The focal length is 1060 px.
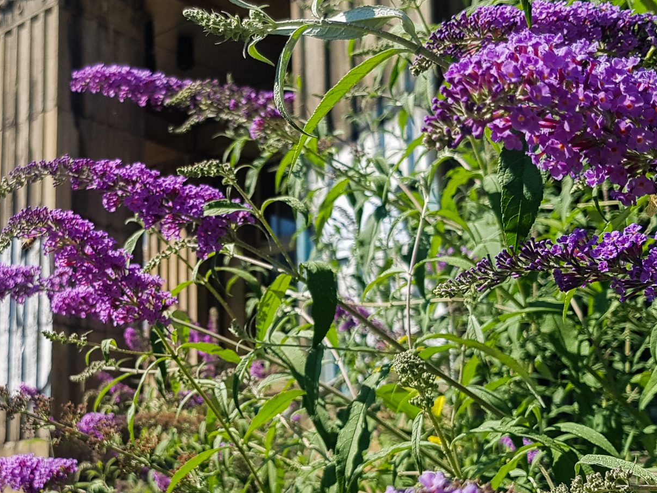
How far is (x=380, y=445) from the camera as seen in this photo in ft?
9.62

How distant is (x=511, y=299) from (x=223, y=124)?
4.09 ft

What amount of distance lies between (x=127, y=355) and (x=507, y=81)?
3318 mm

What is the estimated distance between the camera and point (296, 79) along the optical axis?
8.42 feet

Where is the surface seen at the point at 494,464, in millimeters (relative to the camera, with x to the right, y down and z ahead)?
(306, 405, 2002)

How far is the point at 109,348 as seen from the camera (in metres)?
2.22

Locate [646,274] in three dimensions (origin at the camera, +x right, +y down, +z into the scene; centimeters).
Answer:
(39, 4, 137)

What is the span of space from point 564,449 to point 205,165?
0.89 m

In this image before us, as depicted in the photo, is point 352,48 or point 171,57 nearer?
point 352,48

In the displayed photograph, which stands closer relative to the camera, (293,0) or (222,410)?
(222,410)

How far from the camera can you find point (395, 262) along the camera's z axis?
3025 millimetres

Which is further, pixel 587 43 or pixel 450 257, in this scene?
pixel 450 257

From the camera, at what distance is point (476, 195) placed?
2.99 meters

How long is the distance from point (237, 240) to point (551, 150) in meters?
0.95

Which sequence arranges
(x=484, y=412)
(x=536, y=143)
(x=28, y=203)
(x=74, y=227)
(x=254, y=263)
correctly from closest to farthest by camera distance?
(x=536, y=143) < (x=74, y=227) < (x=254, y=263) < (x=484, y=412) < (x=28, y=203)

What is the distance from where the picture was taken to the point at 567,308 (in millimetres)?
2496

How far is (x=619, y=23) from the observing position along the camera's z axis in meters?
1.43

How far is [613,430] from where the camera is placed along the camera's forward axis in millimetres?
2189

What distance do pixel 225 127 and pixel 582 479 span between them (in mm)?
2517

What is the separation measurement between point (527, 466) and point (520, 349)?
492mm

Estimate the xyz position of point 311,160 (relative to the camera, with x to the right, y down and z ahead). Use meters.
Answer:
(-0.04, -0.20, 2.57)

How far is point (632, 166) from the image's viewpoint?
49.4 inches

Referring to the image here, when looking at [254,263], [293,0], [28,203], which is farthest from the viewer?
[28,203]
